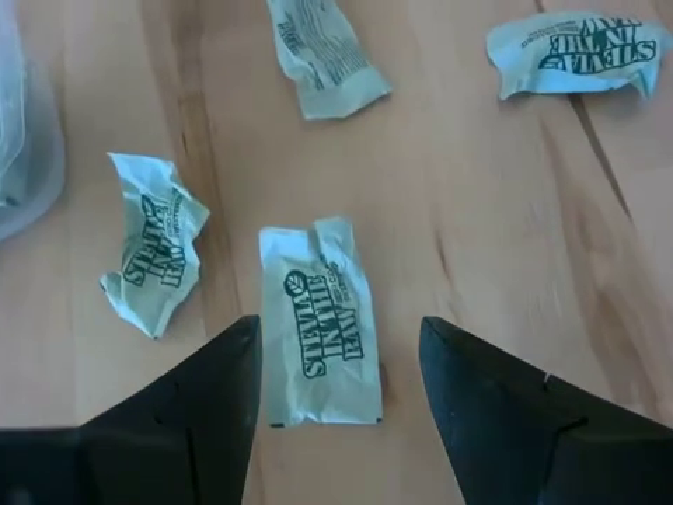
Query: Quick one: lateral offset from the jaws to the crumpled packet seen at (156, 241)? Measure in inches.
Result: 2.2 in left
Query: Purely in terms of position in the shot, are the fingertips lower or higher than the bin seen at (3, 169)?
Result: lower
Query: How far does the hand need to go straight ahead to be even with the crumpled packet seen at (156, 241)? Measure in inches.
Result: 1.6 in
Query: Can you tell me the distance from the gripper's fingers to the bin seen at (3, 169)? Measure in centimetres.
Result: 10.2 cm
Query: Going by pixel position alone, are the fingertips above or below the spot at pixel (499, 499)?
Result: above
